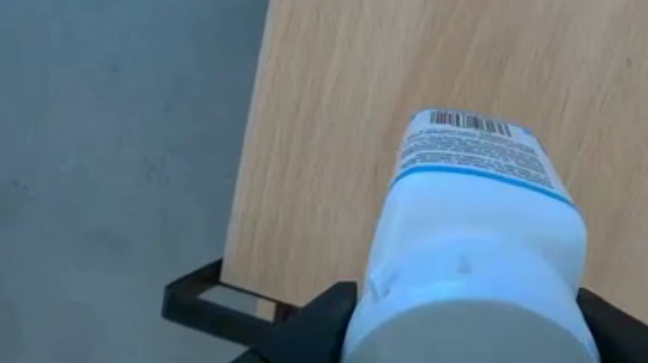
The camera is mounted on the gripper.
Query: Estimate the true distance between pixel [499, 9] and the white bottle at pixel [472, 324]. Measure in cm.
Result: 12.5 cm
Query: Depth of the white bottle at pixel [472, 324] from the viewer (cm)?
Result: 7.0 cm
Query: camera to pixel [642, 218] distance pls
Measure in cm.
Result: 16.1 cm
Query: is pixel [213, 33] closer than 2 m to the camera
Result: yes
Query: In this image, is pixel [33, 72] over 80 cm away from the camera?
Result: yes
